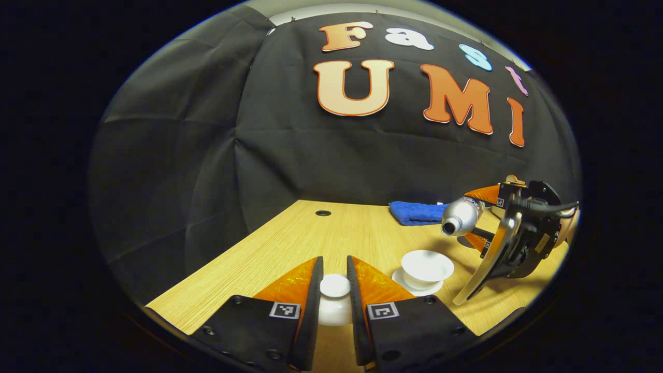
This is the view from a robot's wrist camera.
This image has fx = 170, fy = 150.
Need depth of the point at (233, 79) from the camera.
46.2 cm

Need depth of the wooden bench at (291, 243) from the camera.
36.7 cm

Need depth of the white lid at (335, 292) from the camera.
9.1 cm

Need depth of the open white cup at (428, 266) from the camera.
19.5 cm

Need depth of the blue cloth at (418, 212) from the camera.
49.5 cm

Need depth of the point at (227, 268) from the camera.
22.6 cm

